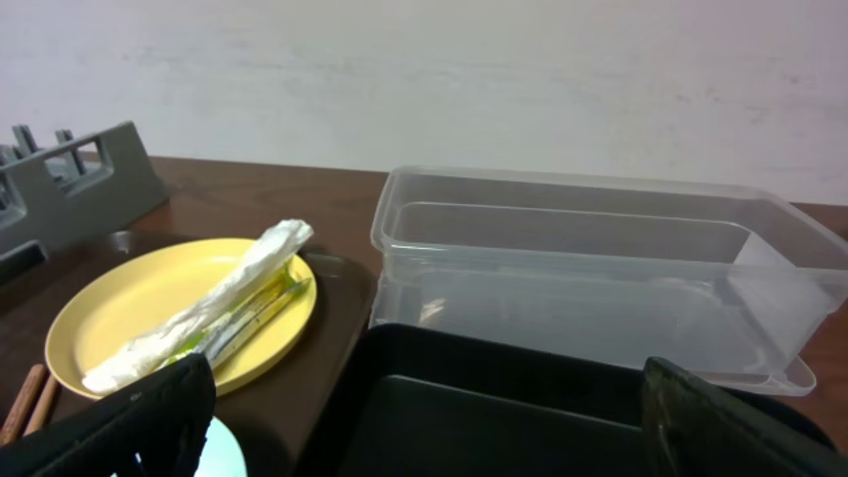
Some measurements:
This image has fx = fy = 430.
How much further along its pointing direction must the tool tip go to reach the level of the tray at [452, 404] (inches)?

About 5.6 inches.

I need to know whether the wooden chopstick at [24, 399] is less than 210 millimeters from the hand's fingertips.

No.

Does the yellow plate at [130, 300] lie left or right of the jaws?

Left.

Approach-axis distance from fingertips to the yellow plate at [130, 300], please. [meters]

About 0.228 meters.

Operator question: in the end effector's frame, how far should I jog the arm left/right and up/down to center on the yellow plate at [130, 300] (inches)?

9.6 inches to the left; 4.9 inches down.

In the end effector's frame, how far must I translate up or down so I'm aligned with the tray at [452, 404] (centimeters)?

15.0 centimeters down.

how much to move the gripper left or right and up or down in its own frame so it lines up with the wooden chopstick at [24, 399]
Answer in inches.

9.9 inches to the left; 5.3 inches down.

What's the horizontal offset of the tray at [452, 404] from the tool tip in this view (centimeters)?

2.1 centimeters to the right.

